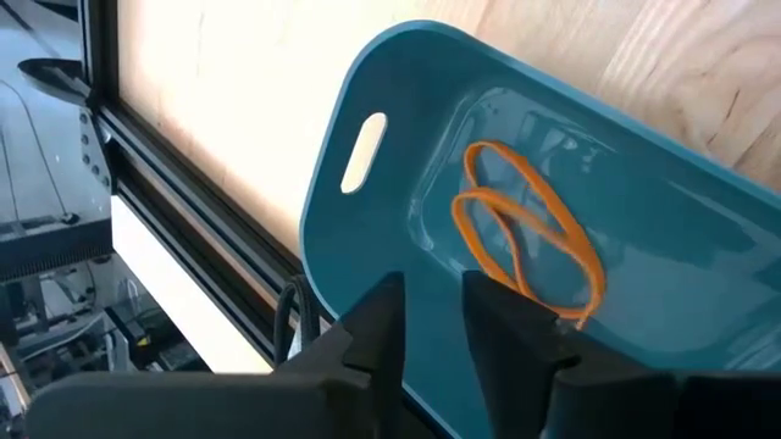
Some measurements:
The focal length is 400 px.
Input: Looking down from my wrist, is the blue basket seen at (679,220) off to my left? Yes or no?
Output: no
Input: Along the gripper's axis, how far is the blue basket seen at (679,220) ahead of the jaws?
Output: around 2.1 centimeters
